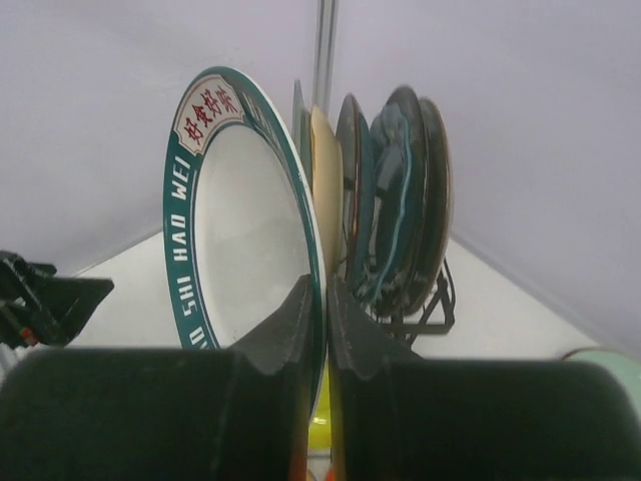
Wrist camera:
the spot at pixel <36, 193> observed depth - 59.8 cm
the spot at pixel <297, 184> depth - 13.5 cm
the spot at pixel <550, 116> compared to the spot at pixel <450, 456>, nearer - the spot at pixel <450, 456>
farther from viewpoint the spot at pixel <340, 336> vs the spot at pixel <297, 60> - the spot at pixel <297, 60>
camera-to-spot at pixel <31, 84> distance - 51.1 cm
point-to-point distance the spot at pixel <36, 193>–the spot at pixel <297, 184> - 63.6 cm
